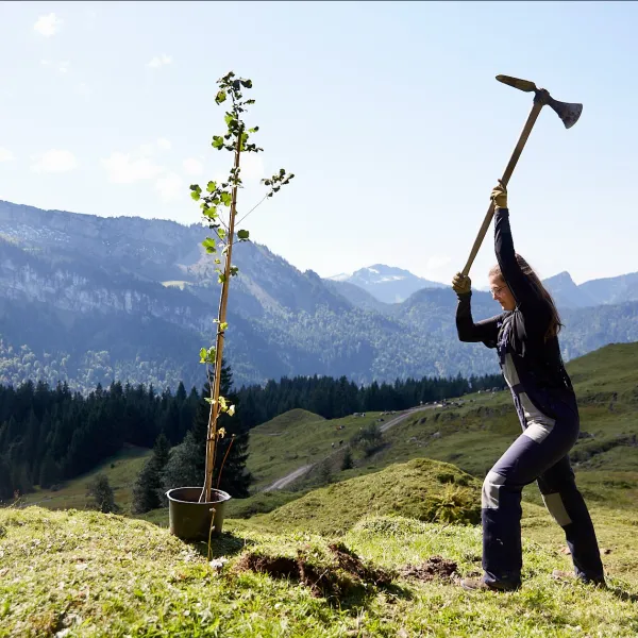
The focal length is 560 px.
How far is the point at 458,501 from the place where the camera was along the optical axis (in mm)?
14773

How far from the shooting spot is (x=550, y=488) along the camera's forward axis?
281 inches

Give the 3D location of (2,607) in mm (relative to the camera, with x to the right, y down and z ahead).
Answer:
(-2840, 2592, 5000)

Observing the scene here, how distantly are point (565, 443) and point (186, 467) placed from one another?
56.9 metres

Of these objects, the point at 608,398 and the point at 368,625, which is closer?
the point at 368,625

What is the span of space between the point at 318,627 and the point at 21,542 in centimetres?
499

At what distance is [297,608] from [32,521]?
7.19 m

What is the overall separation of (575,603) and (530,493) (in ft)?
64.6

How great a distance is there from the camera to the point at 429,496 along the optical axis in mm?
15398

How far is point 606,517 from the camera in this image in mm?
16781

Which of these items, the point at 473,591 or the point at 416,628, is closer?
the point at 416,628

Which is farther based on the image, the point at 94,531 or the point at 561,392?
the point at 94,531

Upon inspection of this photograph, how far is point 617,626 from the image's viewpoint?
5.70m

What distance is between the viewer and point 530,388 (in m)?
6.62

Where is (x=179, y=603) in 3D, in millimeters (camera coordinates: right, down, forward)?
(-1294, 2631, 5152)

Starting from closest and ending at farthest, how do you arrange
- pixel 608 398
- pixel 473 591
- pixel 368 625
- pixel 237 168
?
pixel 368 625
pixel 473 591
pixel 237 168
pixel 608 398

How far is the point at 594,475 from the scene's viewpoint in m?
30.3

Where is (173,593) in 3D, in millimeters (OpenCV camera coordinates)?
(-1400, 2651, 5371)

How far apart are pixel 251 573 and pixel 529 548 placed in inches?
239

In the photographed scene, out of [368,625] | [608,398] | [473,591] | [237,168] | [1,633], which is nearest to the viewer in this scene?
[1,633]

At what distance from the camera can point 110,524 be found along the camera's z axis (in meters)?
10.6

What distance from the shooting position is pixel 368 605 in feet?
19.4

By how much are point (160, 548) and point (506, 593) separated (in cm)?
459
